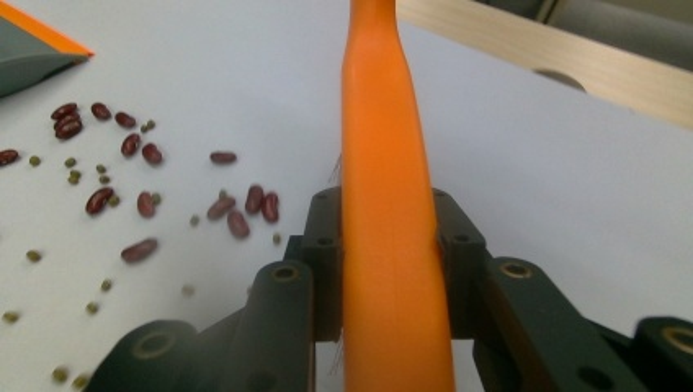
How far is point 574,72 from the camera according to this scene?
0.28m

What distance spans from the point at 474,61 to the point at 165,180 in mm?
219

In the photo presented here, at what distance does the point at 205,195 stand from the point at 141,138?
63mm

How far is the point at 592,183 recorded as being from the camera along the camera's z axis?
0.20 metres

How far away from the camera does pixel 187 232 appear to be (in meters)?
0.18

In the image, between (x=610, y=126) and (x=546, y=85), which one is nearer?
(x=610, y=126)

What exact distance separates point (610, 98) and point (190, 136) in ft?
0.97

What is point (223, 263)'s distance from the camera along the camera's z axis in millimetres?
169

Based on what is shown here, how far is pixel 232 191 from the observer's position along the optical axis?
7.53 inches

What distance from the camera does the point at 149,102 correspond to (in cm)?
22.9

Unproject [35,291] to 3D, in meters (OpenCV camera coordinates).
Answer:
(-0.141, 0.044, 0.161)

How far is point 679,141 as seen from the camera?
0.701 ft

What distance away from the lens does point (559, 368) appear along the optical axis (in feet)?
0.15

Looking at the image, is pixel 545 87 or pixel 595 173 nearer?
pixel 595 173

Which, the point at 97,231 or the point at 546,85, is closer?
the point at 97,231

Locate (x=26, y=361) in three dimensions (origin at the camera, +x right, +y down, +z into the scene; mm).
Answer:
(-131, 68, 145)

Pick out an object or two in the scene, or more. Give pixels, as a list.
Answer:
- brush handle [393, 203]

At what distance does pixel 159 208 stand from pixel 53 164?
75mm
